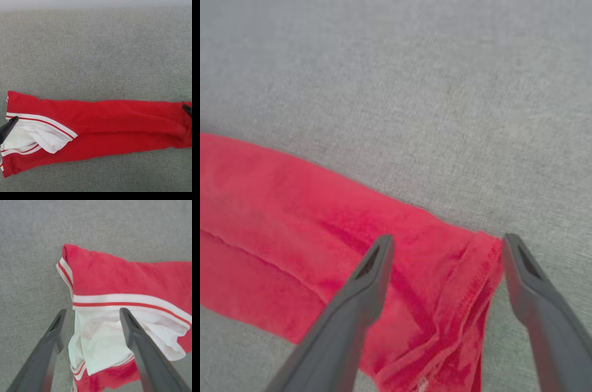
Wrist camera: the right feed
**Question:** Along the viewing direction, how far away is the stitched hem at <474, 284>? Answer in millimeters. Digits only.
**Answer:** 137

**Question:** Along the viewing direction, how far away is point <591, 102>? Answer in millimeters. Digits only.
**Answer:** 183

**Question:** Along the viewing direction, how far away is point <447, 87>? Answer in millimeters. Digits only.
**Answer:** 215

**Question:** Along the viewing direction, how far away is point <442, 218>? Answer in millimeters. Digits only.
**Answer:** 182

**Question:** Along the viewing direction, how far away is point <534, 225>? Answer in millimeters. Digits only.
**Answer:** 165

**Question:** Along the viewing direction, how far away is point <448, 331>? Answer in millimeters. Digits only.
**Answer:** 135

